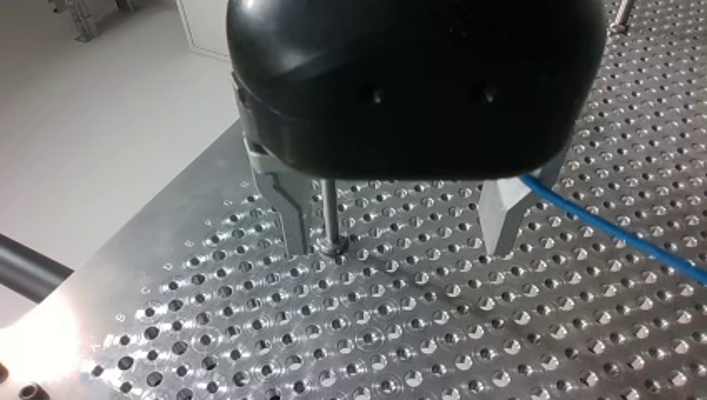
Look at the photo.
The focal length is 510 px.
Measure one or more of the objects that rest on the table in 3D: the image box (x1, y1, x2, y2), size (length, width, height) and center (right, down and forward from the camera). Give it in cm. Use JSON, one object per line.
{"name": "metal post", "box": [320, 180, 348, 255], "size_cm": [1.4, 0.8, 5.8], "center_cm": [-1.2, 1.2, 30.0]}

